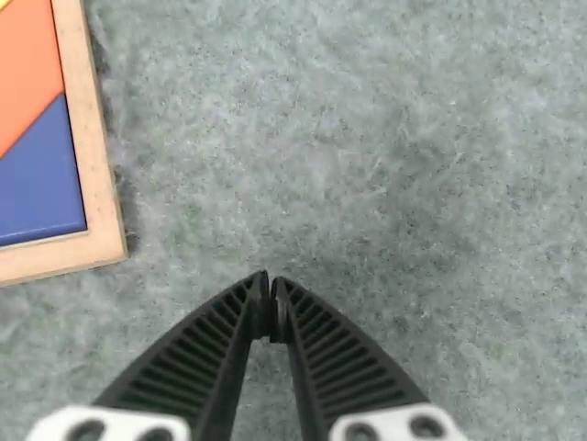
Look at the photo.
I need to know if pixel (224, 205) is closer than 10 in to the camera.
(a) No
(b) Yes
(b) Yes
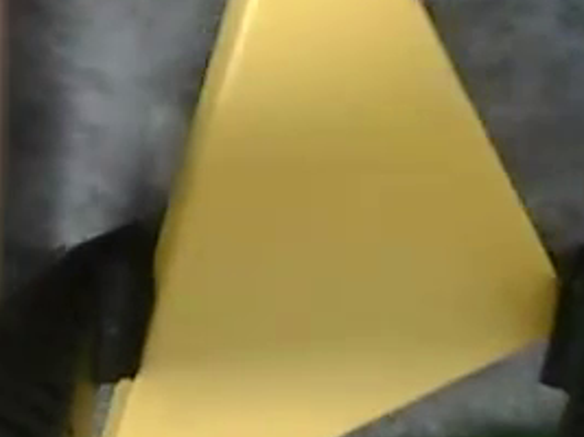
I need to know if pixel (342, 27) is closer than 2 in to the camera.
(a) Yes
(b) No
(b) No
